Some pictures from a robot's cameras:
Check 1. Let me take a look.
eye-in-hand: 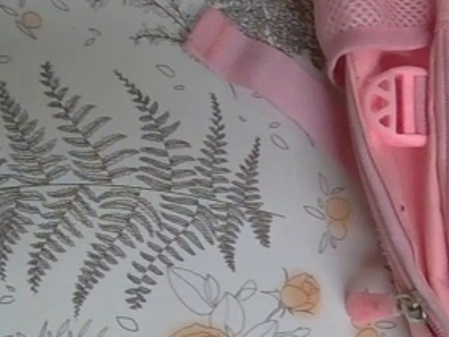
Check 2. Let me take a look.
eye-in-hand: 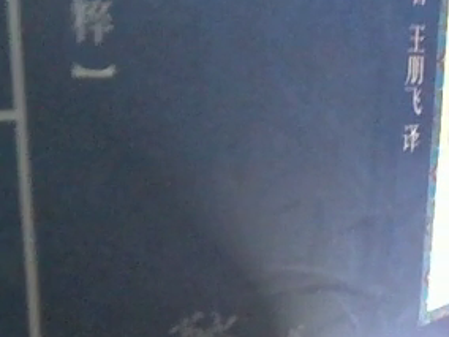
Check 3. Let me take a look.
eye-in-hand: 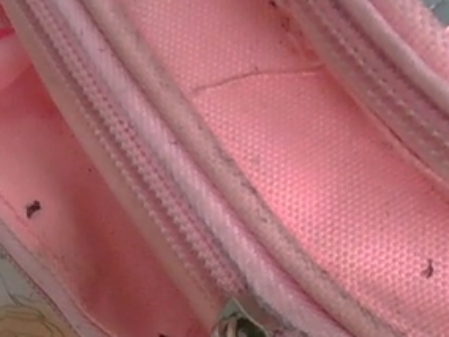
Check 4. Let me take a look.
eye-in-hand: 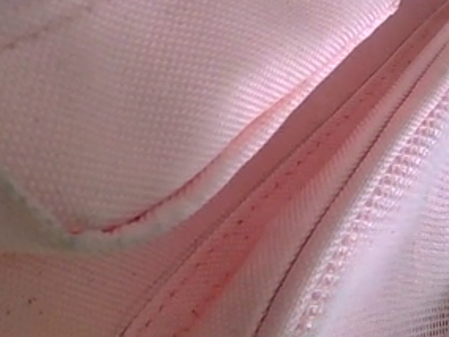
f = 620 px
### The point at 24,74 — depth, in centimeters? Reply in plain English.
Its depth is about 8.2 centimeters.

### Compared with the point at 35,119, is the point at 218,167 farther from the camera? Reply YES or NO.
YES

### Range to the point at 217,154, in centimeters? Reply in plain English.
10.7 centimeters.

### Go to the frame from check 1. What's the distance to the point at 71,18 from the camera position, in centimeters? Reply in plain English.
About 26.4 centimeters.

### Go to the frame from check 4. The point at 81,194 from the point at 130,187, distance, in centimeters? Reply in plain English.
0.9 centimeters

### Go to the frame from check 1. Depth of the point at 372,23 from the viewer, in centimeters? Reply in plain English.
26.3 centimeters, roughly.

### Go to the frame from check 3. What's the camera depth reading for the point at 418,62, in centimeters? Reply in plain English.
About 7.7 centimeters from the camera.

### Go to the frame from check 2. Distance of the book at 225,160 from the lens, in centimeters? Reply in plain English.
About 7.5 centimeters from the camera.

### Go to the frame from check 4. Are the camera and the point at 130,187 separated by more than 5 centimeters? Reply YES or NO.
YES

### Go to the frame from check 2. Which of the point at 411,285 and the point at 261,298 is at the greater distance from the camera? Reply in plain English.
The point at 411,285, it's more distant.

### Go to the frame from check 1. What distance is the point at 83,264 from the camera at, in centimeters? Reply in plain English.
Approximately 23.7 centimeters.

